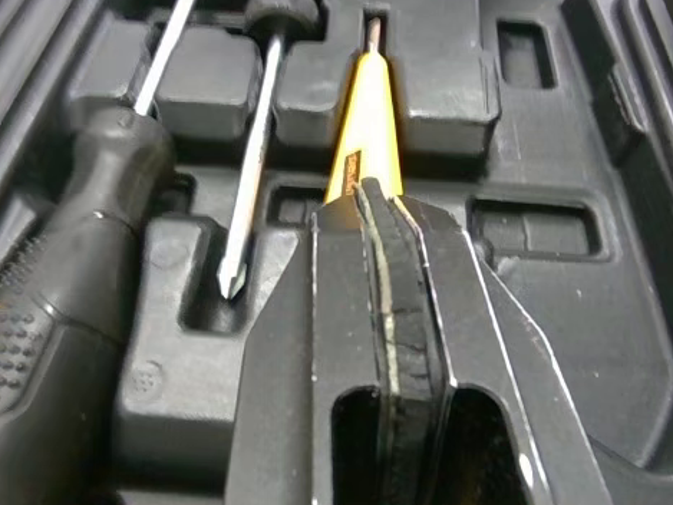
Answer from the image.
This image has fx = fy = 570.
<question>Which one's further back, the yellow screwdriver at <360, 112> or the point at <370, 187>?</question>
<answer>yellow screwdriver at <360, 112></answer>
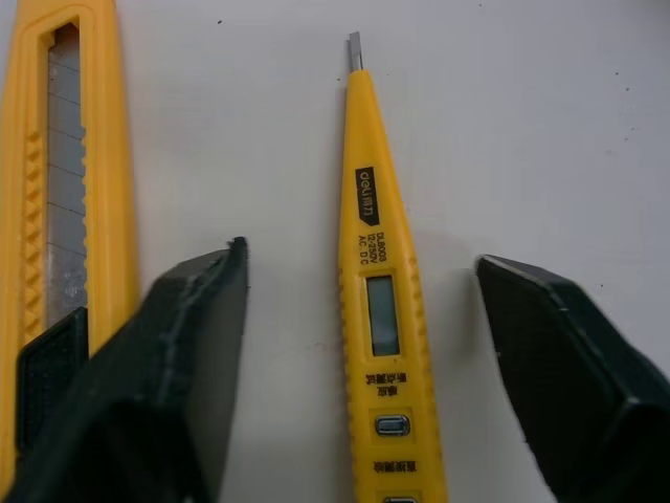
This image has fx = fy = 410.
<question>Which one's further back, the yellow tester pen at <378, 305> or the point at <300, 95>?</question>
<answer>point at <300, 95></answer>
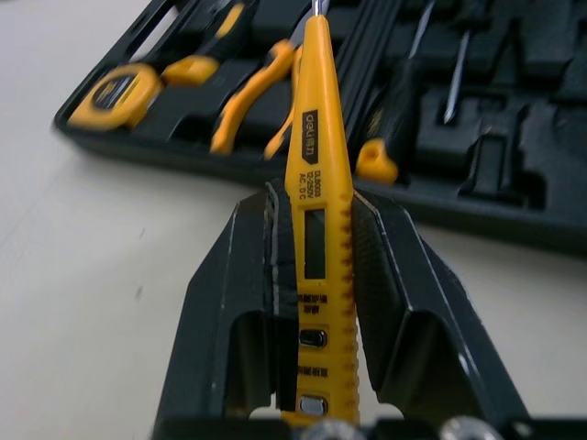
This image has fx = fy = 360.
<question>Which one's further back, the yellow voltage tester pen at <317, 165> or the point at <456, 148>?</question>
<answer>point at <456, 148></answer>
